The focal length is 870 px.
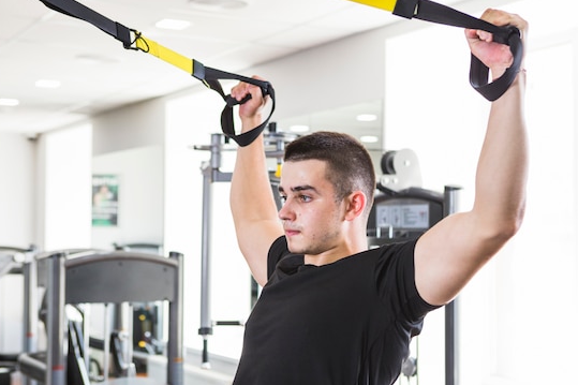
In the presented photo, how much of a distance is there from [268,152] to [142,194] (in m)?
3.54

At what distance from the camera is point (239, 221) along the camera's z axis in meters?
1.88

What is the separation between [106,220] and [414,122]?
4165 millimetres

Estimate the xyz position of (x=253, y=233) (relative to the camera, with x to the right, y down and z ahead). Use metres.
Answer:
(-0.07, 0.09, 1.84)

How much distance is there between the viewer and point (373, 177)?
1582 mm

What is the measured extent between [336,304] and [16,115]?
306 inches

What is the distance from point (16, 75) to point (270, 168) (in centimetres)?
219

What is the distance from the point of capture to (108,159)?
26.5ft

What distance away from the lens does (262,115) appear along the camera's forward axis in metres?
1.88

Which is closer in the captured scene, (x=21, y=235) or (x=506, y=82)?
(x=506, y=82)

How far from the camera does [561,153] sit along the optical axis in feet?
14.5

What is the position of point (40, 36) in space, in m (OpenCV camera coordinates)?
(-1.44, -0.90, 5.10)

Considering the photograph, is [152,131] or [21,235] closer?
[152,131]

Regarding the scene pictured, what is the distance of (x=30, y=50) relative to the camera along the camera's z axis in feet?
18.0

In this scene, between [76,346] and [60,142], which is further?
[60,142]

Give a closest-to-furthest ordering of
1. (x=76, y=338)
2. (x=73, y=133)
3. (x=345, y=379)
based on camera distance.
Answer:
(x=345, y=379) < (x=76, y=338) < (x=73, y=133)

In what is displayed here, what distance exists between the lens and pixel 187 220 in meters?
7.10

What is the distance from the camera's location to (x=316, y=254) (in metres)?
1.50

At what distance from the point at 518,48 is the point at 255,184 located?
901 mm

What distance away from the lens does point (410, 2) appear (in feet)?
3.76

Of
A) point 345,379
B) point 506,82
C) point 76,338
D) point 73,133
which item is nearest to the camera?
point 506,82

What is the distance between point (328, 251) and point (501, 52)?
529 millimetres

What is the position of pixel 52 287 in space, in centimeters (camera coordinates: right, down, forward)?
(-102, 41, 378)
